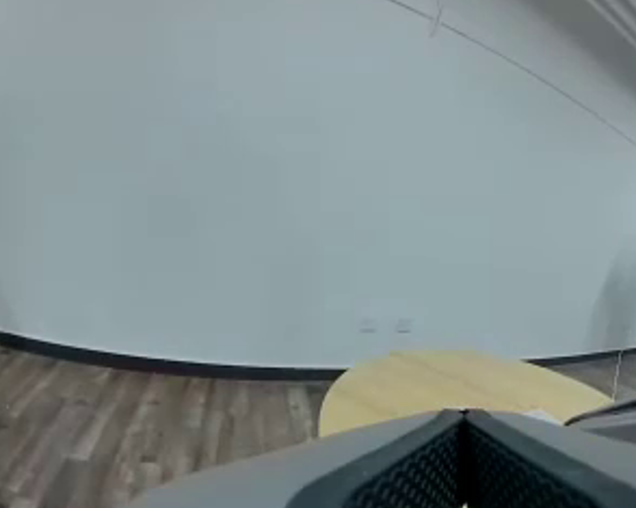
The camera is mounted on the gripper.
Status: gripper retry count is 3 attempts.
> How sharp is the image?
It is rather soft and low in detail.
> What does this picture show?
It shows a wide-angle view of a room with a large plain white wall, a wood-look floor and a light wooden surface with a rounded edge, with dark gripper parts at the bottom.
> how far the white wall at pixel (x=245, y=143) from pixel (x=570, y=195)
I need it in cm.
213cm or so.
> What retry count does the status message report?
The status message reports 3 attempts.
> 400cm — is pixel (x=541, y=286) closer than that to the camera?
Yep
> distance camera pixel (x=290, y=184)
I need it in cm.
I'd estimate 165cm.
> depth of the white wall at pixel (x=245, y=143)
I need it in cm.
About 159cm.
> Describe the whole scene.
A large, bare white wall with a dark baseboard fills most of the view, above a floor of brownish-grey wood-look planks. A light wooden surface with a curved edge stands near the bottom, right of centre, and two small wall plates are on the wall behind it. Grey and black parts, likely the gripper holding the camera, cover the bottom edge.
